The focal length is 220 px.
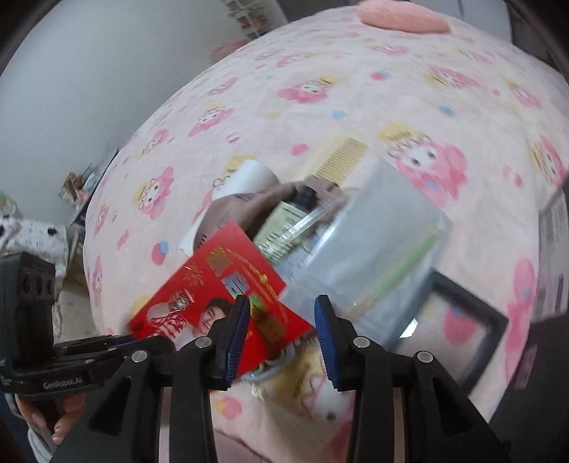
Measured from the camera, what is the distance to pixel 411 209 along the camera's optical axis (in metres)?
0.133

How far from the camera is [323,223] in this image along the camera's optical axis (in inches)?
5.76

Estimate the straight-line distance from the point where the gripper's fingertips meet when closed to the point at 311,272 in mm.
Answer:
25

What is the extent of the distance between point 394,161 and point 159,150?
408 millimetres

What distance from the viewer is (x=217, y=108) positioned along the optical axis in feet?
1.121

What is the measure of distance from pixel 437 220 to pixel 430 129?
112 mm

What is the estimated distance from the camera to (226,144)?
26.5 centimetres

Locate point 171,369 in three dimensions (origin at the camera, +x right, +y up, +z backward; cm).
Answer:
(-4.1, -4.6, -6.5)

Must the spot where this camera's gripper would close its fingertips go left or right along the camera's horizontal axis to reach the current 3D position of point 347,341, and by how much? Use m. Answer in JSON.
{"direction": "right", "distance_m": 0.025}

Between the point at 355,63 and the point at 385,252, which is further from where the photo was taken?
the point at 355,63

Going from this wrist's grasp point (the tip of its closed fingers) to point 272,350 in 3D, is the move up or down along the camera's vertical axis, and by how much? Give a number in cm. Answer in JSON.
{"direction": "down", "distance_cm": 3.1}

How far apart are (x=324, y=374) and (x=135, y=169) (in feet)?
1.582

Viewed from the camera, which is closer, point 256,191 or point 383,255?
point 383,255

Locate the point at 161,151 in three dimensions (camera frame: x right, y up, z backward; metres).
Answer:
(-0.229, 0.176, -0.349)

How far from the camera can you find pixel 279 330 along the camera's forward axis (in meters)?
0.129

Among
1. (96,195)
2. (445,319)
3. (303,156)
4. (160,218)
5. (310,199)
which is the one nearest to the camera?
(445,319)

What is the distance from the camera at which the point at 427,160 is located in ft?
0.503

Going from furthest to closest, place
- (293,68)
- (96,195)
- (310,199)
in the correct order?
(96,195)
(293,68)
(310,199)

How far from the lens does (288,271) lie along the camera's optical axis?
0.457 feet

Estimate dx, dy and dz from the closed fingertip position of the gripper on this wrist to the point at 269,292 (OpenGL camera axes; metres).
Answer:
(-0.009, 0.007, -0.003)

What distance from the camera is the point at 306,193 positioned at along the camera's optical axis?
15.7 centimetres

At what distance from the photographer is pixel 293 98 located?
265 mm

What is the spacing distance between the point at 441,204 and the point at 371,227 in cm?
6.9

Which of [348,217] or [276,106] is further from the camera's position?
[276,106]

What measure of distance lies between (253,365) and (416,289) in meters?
0.116

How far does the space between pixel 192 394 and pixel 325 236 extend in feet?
0.364

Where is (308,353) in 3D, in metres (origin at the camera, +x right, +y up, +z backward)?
(0.018, -0.073, -0.133)
